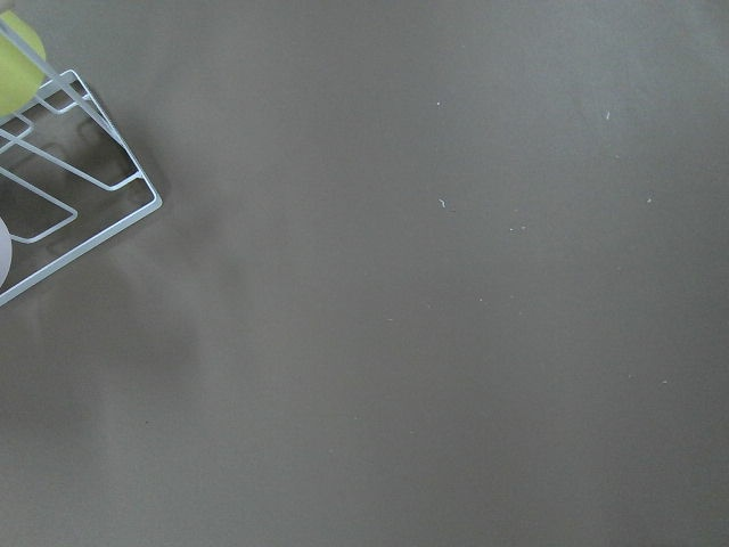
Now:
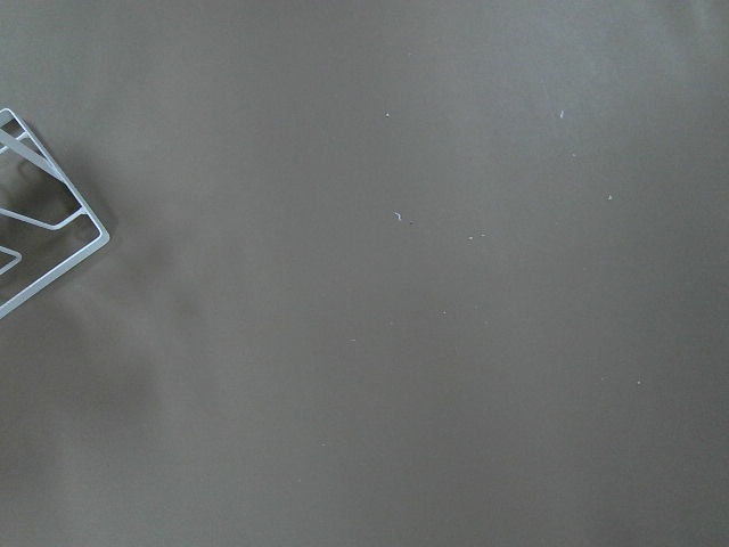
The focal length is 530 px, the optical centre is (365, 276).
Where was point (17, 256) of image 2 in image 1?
[73, 213]
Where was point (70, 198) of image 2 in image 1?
[126, 162]
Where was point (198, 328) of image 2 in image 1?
[242, 296]
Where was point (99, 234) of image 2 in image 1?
[153, 198]
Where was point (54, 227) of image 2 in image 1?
[110, 188]
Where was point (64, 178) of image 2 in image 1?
[122, 141]
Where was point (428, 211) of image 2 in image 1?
[472, 200]
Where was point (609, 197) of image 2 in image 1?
[649, 200]
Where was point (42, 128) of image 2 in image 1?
[104, 92]
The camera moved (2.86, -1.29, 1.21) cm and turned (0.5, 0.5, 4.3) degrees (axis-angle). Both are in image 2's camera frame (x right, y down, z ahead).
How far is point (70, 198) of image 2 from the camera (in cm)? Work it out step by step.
Same point in image 1: (126, 162)
Lens distortion: small
Corrected for the turn = (126, 162) rotated by (-0.5, -0.5, -4.3) degrees = (113, 185)
Disparity in x = 113 - 70 = 43 px
Pixels from centre = 113 - 365 = -252 px
Depth = (focal length · move right - pixels from centre · move ahead) / disparity = (530 · 2.86 - (-252) · 1.21) / 43 = (1515.8 - (-304.92)) / 43 = 1820.72 / 43 = 42.3 cm
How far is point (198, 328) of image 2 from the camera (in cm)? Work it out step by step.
Same point in image 1: (242, 296)
Lens distortion: small
Corrected for the turn = (242, 296) rotated by (-0.5, -0.5, -4.3) degrees = (239, 310)
Disparity in x = 239 - 198 = 41 px
Pixels from centre = 239 - 365 = -126 px
Depth = (focal length · move right - pixels from centre · move ahead) / disparity = (530 · 2.86 - (-126) · 1.21) / 41 = (1515.8 - (-152.46)) / 41 = 1668.26 / 41 = 40.7 cm
